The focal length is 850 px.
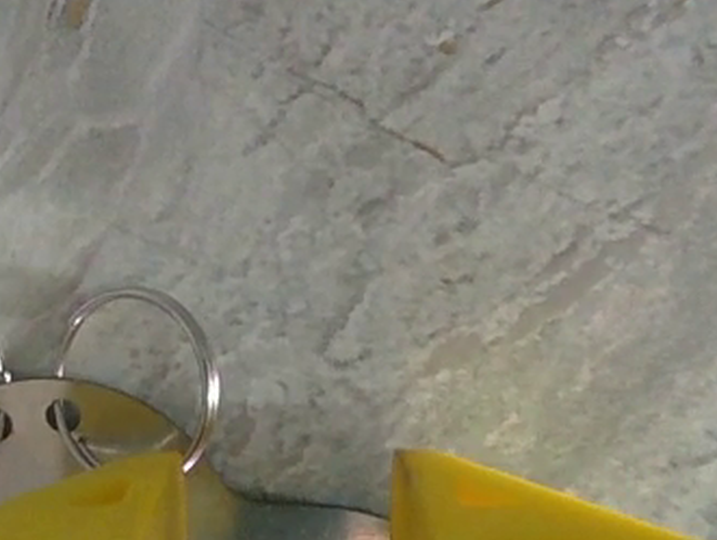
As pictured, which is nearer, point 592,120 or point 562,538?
point 562,538

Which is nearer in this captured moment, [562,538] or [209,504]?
[562,538]

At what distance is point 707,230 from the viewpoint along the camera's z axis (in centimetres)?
10.0

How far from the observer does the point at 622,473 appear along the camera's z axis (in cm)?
10.7

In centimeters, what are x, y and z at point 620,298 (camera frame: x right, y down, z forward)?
(3.0, 0.3, 10.1)

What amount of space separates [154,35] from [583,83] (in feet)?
0.158

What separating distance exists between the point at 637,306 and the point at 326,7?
0.161 feet

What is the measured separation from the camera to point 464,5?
0.092m

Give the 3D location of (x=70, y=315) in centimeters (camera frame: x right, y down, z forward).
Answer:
(-3.5, 0.6, 10.0)

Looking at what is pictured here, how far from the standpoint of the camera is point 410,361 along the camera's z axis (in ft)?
0.337

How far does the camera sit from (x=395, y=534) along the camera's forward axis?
9.4 centimetres

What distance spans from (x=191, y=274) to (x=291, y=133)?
0.020m

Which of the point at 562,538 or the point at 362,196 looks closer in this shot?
the point at 562,538

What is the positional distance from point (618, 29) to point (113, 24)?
0.183 feet

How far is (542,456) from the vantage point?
0.106 metres

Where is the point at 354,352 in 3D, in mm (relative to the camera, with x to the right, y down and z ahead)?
(-1, 10, 102)

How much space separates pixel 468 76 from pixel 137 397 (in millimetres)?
54

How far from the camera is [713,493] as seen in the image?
10.8 centimetres

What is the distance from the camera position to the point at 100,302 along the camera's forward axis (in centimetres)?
10.0

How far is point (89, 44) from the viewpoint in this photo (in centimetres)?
9.2
